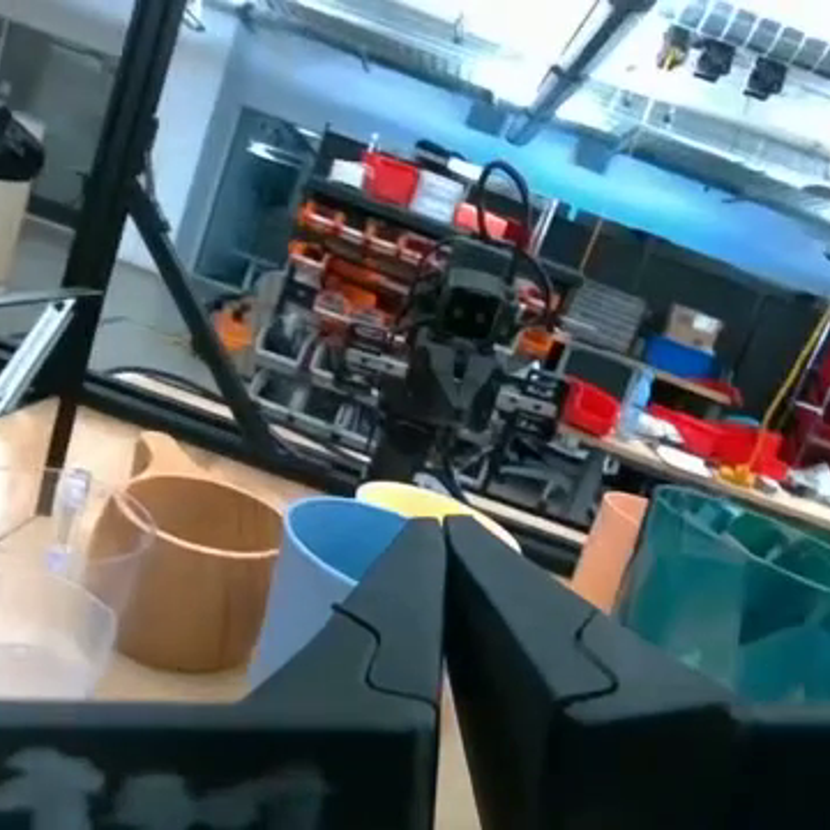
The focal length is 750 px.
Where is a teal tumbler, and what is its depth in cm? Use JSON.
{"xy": [748, 598], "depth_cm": 22.8}
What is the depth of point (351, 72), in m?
4.664
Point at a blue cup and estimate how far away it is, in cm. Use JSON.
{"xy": [344, 531], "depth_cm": 30.7}
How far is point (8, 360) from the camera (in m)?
0.763
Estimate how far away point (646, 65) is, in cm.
415.4
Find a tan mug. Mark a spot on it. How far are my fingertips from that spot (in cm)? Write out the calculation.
Where the fingertips would meet: at (439, 545), depth ≈ 10.9 cm
Tan mug: at (190, 621), depth ≈ 32.4 cm
Ahead = object depth - fingertip depth = 32.4 - 10.9 = 21.5 cm
Right of the fingertips ≈ -8.7 cm
Down from the fingertips ≈ 7.0 cm
Distance = sqrt(ahead^2 + right^2 + down^2) = sqrt(21.5^2 + (-8.7)^2 + 7.0^2) = 24.2 cm
